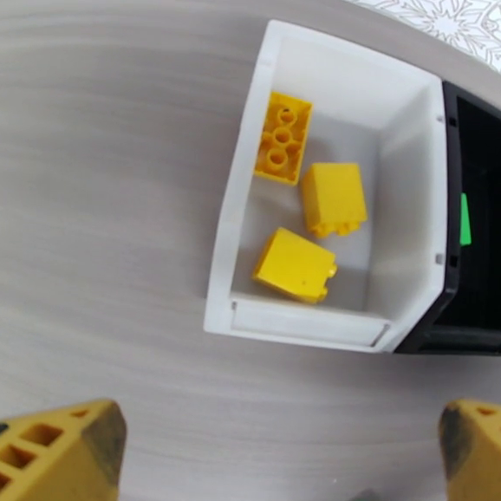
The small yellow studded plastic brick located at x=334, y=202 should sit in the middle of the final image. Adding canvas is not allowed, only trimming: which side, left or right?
Left
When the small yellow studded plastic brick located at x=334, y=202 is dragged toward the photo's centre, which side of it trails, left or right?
Right
